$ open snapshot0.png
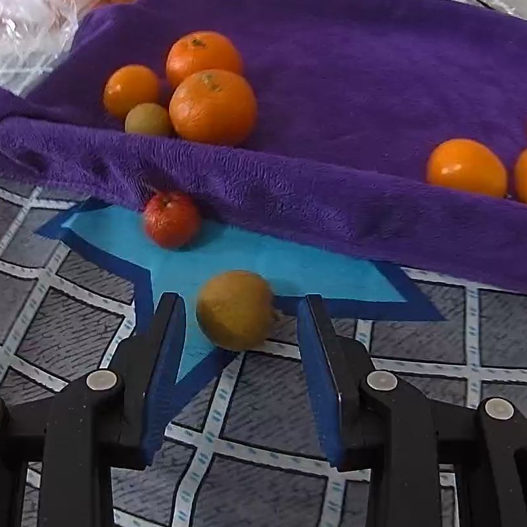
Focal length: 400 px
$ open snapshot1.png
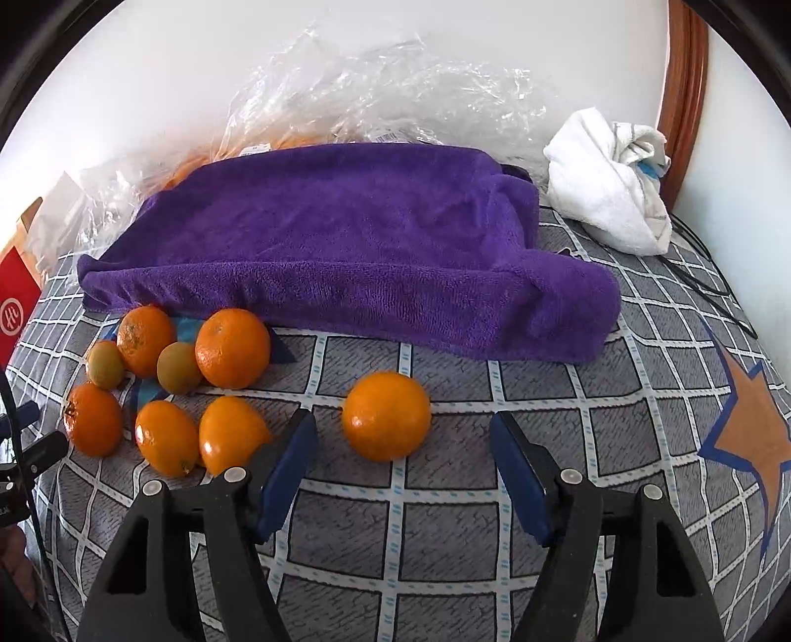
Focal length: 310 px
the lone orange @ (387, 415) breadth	3.4 centimeters.
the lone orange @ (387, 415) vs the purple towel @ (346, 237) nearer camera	The lone orange.
